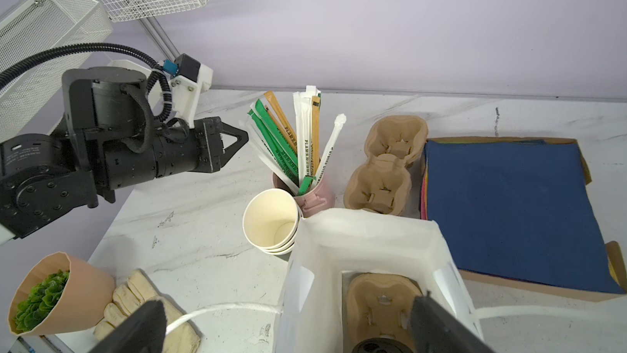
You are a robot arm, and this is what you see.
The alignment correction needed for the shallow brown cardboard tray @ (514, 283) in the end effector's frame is 30.4 cm right and 19.8 cm down.
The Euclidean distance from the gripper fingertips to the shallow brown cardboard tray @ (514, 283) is 40.6 cm.
